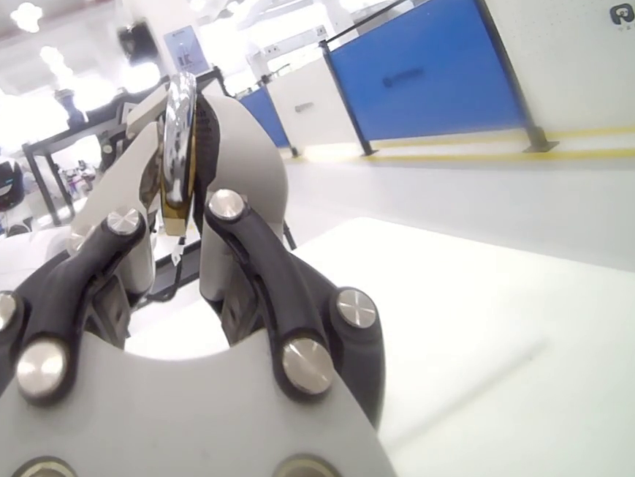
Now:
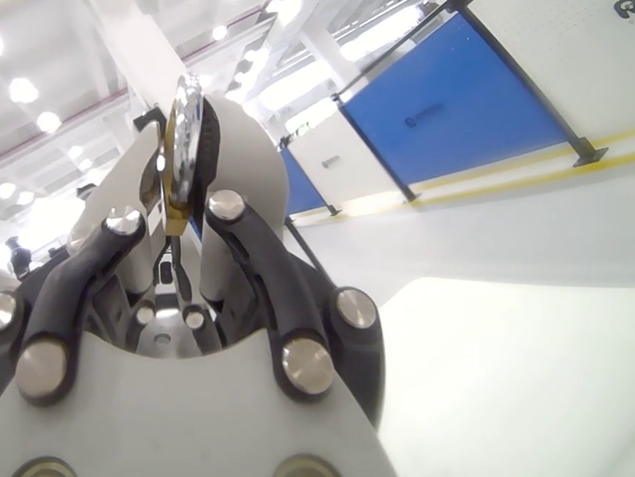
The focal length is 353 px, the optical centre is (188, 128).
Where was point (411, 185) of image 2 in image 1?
[372, 141]
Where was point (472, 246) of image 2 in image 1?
[411, 205]
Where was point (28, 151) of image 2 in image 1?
[2, 46]
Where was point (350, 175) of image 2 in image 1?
[318, 122]
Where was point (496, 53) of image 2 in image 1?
[487, 31]
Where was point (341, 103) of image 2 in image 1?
[327, 51]
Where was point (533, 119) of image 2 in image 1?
[500, 102]
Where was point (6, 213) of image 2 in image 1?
out of view
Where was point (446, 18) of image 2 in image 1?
out of view
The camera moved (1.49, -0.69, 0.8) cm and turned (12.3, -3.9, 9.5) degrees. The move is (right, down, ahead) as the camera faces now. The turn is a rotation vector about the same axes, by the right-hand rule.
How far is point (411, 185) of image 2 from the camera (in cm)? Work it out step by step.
Same point in image 1: (372, 141)
Lens distortion: small
Corrected for the turn = (372, 141) rotated by (-12.3, 3.9, -9.5) degrees = (414, 185)
Disparity in x = 414 - 411 = 3 px, too small to triangulate
Depth by eye: about 277.5 cm
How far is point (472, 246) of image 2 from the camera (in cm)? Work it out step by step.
Same point in image 1: (411, 205)
Lens distortion: too large to triangulate
Depth by eye: about 179.8 cm
